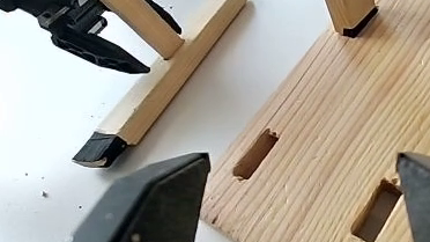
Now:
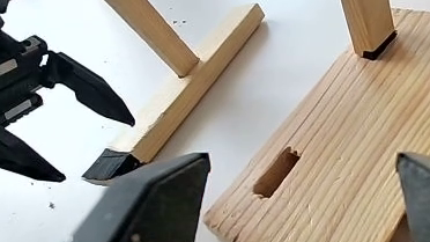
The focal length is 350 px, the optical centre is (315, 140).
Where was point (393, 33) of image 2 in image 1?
[374, 8]
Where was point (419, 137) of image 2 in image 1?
[395, 113]
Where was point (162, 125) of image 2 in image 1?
[148, 107]
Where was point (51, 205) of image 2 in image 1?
[44, 194]
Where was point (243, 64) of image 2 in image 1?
[228, 46]
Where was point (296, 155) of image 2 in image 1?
[275, 136]
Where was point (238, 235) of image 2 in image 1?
[217, 217]
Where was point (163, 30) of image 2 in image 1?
[144, 15]
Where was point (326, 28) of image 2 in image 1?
[311, 6]
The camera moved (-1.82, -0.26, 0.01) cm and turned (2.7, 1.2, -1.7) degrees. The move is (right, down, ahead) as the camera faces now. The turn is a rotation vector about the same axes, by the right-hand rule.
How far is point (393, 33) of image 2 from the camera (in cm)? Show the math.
Same point in image 1: (374, 8)
Lens distortion: small
Without the rotation = (374, 8) rotated by (-2.7, -1.2, 1.7) degrees = (369, 29)
Parallax in x = 369 − 393 = -24 px
Pixels from centre = 369 − 315 = 54 px
Depth = (focal length × move right − pixels from centre × move ahead) / parallax = (350 × (-1.82) − 54 × 0.01) / (-24) = (-637 − 0.54) / (-24) = -637.54 / (-24) = 26.6 cm
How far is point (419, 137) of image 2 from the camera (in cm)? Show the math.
Same point in image 1: (395, 113)
Lens distortion: small
Without the rotation = (395, 113) rotated by (-2.7, -1.2, 1.7) degrees = (388, 132)
Parallax in x = 388 − 419 = -31 px
Pixels from centre = 388 − 315 = 73 px
Depth = (focal length × move right − pixels from centre × move ahead) / parallax = (350 × (-1.82) − 73 × 0.01) / (-31) = (-637 − 0.73) / (-31) = -637.73 / (-31) = 20.6 cm
